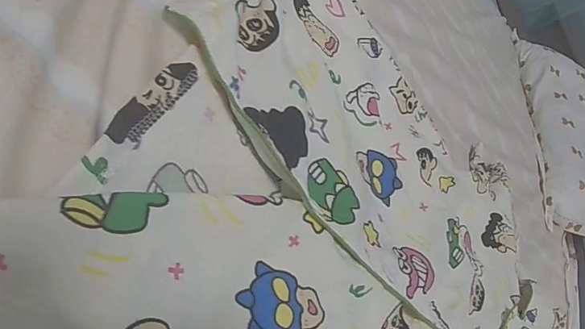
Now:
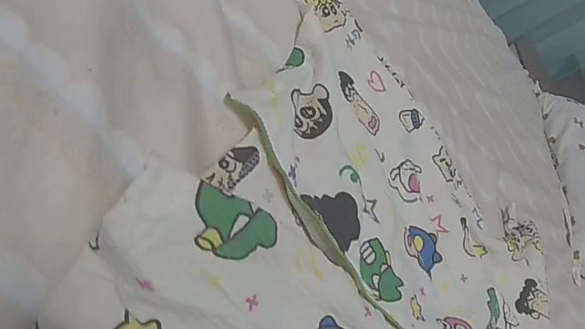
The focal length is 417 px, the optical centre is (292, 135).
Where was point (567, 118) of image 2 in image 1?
[544, 67]
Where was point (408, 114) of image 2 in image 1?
[367, 42]
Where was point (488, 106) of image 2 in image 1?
[461, 49]
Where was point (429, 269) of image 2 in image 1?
[388, 196]
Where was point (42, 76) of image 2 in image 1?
out of view
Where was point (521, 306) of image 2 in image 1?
[487, 239]
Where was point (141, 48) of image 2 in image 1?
out of view
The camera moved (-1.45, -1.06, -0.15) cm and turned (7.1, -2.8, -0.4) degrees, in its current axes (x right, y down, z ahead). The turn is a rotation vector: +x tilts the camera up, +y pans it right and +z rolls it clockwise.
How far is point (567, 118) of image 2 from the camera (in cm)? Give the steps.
Same point in image 1: (544, 67)
Lens distortion: too large to triangulate
Depth ~ 109.9 cm
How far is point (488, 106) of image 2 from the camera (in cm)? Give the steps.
Same point in image 1: (461, 49)
Lens distortion: too large to triangulate
Depth ~ 70.5 cm
